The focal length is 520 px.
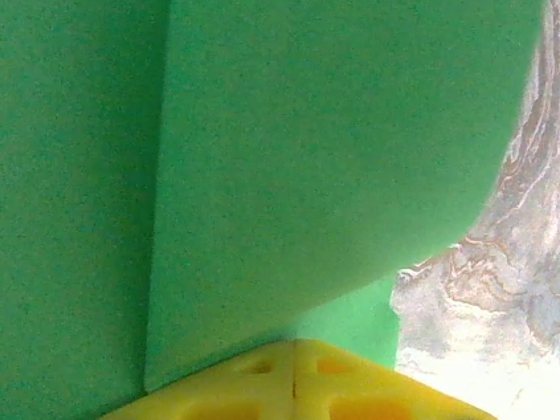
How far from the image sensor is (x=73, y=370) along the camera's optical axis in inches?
2.48

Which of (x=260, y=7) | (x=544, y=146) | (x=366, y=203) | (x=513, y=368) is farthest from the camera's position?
(x=513, y=368)

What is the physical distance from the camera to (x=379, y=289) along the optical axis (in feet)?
0.35

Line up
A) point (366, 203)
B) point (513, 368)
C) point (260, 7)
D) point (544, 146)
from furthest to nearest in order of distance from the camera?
point (513, 368) → point (544, 146) → point (366, 203) → point (260, 7)

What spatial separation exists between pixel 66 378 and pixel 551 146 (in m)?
0.14

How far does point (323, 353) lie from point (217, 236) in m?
0.03

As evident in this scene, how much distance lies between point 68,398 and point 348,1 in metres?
0.06

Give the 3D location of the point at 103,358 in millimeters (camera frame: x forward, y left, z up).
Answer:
(65, 22, -18)

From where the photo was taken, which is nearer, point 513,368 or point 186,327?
point 186,327

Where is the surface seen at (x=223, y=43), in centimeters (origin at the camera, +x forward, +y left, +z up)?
(5.6, 0.6, 1.8)

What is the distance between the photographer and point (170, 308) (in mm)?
69

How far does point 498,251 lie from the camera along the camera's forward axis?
14.7 centimetres

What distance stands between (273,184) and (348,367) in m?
0.03

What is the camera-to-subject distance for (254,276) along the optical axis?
0.07 metres

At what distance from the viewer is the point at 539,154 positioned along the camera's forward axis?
0.477 ft

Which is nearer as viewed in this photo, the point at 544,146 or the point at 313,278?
the point at 313,278

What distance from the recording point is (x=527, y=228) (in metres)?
0.16

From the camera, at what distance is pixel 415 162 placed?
81 millimetres

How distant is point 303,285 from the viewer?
0.08m

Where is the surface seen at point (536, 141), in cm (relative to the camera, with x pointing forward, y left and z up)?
(14.2, -7.1, 1.9)

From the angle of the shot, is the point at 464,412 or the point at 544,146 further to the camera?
the point at 544,146
